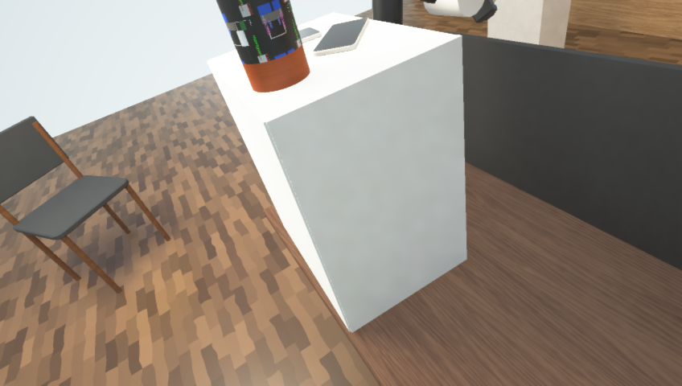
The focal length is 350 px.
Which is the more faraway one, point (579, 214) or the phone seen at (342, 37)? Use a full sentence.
Of point (579, 214) and the phone seen at (342, 37), the one sitting further away is point (579, 214).
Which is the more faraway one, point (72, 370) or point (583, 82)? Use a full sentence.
Of point (72, 370) and point (583, 82), the one sitting further away is point (72, 370).
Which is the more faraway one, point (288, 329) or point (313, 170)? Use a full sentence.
Of point (288, 329) and point (313, 170), the one sitting further away is point (288, 329).
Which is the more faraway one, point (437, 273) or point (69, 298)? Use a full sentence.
Of point (437, 273) and point (69, 298), the one sitting further away is point (69, 298).
